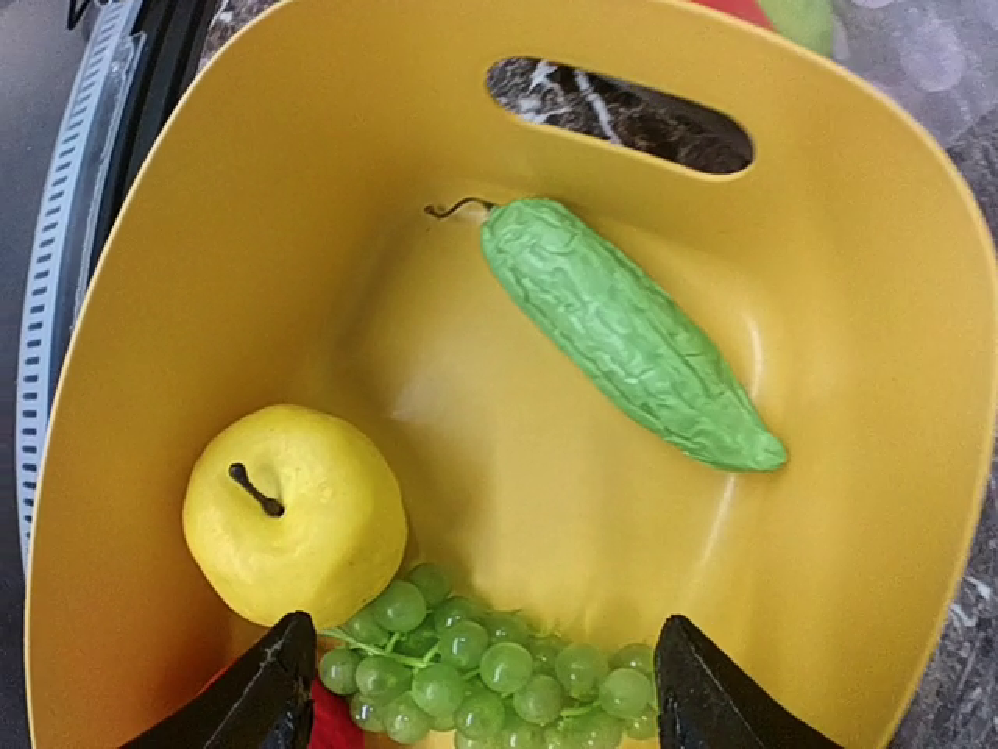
Going from the bottom of the image toward the top, which do you get to later: the yellow fruit at (292, 503) or the bumpy green toy cucumber at (587, 295)?
=> the bumpy green toy cucumber
To guide a person at the camera from the bumpy green toy cucumber at (587, 295) to the yellow fruit at (292, 503), do I say go right or left?
=> left
Counting pixel rows from the top of the image, which of the bumpy green toy cucumber at (587, 295) or the yellow fruit at (292, 503) has the lower row index?
=> the bumpy green toy cucumber
If the robot shifts sideways to the camera's left, does it go away from or toward the yellow fruit at (292, 503)?
=> toward
